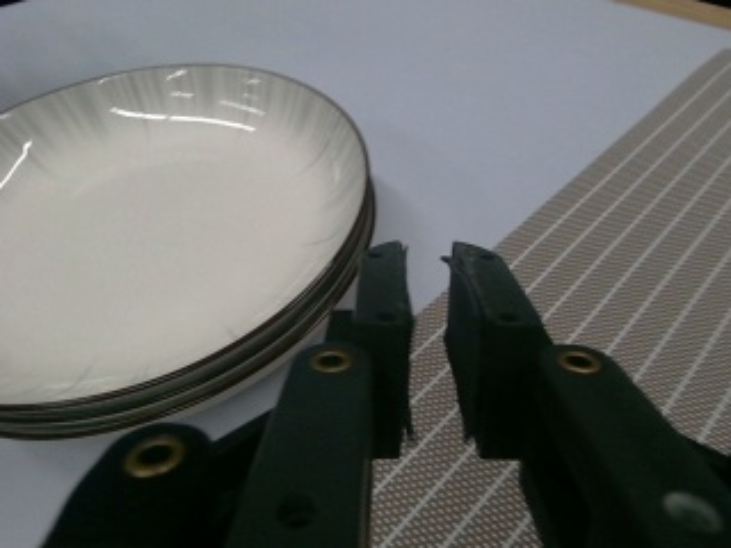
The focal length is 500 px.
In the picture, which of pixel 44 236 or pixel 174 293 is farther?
pixel 44 236

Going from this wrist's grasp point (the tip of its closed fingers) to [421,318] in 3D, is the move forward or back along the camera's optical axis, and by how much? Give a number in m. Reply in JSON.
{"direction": "forward", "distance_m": 0.084}

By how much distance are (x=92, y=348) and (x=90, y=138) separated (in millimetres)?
116

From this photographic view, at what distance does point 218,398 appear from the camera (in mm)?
153

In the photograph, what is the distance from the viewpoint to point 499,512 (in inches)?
5.79

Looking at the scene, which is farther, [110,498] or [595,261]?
[595,261]

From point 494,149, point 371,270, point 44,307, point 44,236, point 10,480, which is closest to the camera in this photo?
point 371,270

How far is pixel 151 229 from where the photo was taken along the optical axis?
0.759 feet

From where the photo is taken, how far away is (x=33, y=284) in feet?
0.700

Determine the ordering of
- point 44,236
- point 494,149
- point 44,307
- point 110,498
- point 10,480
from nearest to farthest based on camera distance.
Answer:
1. point 110,498
2. point 10,480
3. point 44,307
4. point 44,236
5. point 494,149

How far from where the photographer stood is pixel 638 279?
0.200 metres

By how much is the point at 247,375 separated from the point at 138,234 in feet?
0.378

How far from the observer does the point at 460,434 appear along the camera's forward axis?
0.164 metres

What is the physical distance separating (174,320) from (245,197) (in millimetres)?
69

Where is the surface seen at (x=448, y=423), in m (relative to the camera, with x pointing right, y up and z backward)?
(0.028, -0.051, -0.167)

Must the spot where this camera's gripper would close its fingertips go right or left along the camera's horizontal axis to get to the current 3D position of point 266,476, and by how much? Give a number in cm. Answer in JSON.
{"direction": "left", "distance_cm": 2.4}

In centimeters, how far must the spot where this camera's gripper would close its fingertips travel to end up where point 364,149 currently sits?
10.3

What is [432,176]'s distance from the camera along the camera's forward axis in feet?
0.831

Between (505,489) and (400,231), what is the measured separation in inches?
4.69

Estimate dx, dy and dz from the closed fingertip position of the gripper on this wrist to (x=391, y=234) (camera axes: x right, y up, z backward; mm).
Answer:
(-2, 25, -117)

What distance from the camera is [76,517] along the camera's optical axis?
52 millimetres

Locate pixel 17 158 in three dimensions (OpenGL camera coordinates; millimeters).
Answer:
(-161, 53, -236)

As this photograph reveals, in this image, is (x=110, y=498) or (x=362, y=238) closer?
(x=110, y=498)

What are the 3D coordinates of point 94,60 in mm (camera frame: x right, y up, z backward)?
(-191, 151, -358)

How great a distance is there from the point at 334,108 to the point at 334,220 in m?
0.051

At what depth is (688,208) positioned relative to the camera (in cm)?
22.4

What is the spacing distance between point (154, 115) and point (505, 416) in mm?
244
